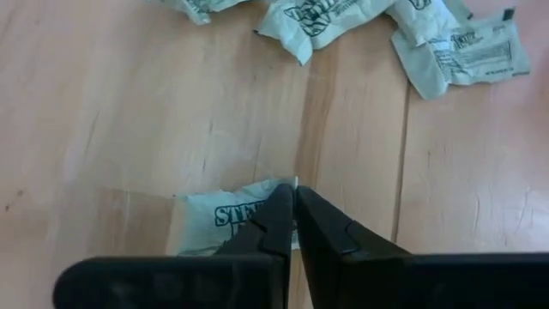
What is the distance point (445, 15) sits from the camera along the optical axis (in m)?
0.111

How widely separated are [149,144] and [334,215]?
2.92 inches

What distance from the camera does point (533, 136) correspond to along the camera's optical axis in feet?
0.409

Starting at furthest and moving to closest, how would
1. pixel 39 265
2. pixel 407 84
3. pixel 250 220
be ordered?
1. pixel 407 84
2. pixel 39 265
3. pixel 250 220

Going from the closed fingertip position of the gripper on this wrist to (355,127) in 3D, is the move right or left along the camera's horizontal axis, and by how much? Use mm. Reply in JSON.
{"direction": "right", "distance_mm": 24}

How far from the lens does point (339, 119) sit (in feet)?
0.382

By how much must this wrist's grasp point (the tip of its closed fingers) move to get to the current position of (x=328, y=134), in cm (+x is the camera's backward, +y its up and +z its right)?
(-0.6, 2.6, 1.2)

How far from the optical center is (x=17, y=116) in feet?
0.340

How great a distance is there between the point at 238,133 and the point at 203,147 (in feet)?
0.047

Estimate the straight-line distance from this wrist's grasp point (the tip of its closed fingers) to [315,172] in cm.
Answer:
1.3

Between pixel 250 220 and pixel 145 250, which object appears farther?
pixel 145 250

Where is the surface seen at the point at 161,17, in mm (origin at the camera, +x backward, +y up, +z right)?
(-113, 55, -45)

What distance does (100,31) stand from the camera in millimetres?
110

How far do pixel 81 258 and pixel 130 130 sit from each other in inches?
1.98

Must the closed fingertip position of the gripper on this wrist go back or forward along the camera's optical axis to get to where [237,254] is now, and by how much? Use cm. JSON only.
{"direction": "back", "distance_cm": 5.0}

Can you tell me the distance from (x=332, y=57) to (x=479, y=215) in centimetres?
9.2

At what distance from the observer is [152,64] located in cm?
11.1

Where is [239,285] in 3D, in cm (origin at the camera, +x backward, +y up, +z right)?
(-3.5, -1.7, -0.4)

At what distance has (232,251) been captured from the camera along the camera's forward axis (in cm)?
6.0

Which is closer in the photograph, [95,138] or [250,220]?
[250,220]

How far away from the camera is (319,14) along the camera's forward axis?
11.4cm

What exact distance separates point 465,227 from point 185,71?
0.133 meters

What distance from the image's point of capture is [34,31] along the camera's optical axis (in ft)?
0.352

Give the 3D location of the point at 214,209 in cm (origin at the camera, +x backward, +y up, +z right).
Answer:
(-10.6, -2.1, -2.2)

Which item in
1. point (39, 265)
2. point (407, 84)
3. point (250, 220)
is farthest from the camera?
point (407, 84)
